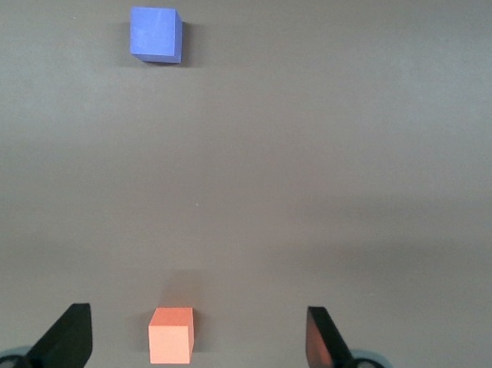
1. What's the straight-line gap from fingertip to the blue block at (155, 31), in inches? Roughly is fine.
16 in.
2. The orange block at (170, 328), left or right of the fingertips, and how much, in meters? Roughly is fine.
For the orange block at (170, 328): 0.07 m left.
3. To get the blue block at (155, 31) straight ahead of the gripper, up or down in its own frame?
You'd move up.
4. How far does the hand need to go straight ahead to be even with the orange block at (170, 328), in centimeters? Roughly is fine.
Something like 37 cm.
